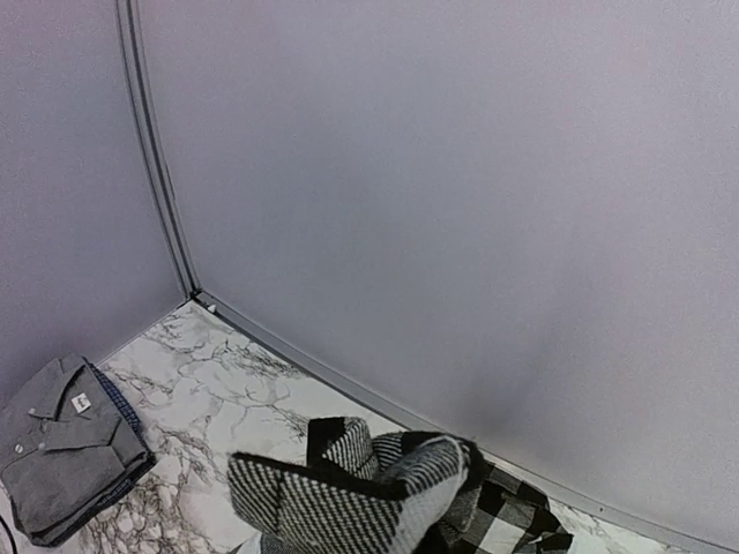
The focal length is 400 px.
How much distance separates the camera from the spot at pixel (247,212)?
53 centimetres
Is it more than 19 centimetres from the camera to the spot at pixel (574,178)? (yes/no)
yes
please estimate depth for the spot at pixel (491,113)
27 centimetres
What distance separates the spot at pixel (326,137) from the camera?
38 centimetres
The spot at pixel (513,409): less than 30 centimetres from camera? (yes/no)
no
